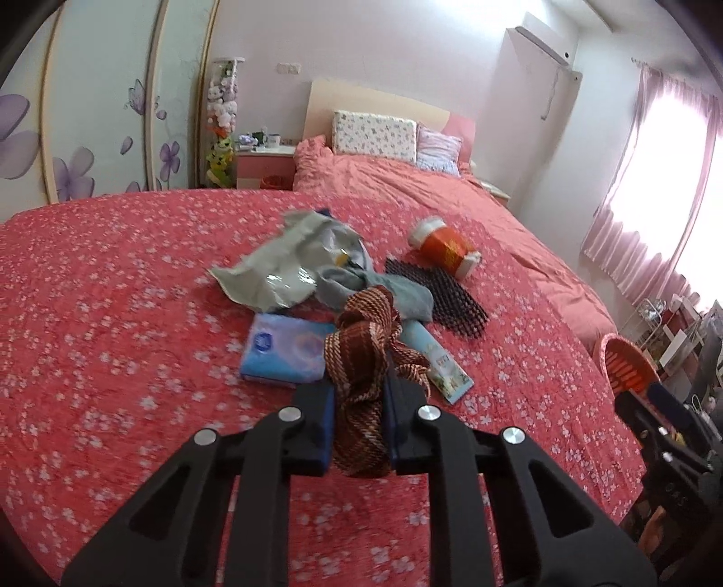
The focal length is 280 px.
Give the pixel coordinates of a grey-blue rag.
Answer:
(361,281)

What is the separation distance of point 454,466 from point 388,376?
46 mm

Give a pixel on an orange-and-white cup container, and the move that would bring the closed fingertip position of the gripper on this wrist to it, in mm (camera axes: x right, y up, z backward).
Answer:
(444,248), offset (100, 91, -189)

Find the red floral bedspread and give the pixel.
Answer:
[113,316]

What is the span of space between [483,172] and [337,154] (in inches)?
62.69

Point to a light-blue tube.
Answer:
(436,361)

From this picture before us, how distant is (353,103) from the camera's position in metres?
1.744

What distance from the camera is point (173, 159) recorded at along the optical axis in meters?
1.358

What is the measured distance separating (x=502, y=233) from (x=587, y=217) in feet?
5.574

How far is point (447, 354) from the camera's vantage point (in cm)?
22.2

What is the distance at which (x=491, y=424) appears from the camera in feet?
0.612

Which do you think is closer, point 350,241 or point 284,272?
point 284,272

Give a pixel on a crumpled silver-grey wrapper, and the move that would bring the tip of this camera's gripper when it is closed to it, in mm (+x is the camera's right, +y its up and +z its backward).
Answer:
[274,262], offset (-70, 63, -92)

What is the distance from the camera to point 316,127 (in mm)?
1808

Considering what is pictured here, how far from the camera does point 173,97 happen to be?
106.6 cm

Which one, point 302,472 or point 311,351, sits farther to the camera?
point 311,351

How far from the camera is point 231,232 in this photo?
31.0 centimetres

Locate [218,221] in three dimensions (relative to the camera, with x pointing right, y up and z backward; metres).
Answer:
(-0.188, 0.100, -0.328)

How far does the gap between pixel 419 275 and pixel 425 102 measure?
7.570 feet

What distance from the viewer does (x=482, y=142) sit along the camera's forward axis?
2.210 m

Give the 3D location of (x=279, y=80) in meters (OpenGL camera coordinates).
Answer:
(-0.614, 1.626, -1.566)

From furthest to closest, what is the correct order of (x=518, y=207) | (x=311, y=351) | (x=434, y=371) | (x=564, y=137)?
(x=518, y=207)
(x=564, y=137)
(x=434, y=371)
(x=311, y=351)
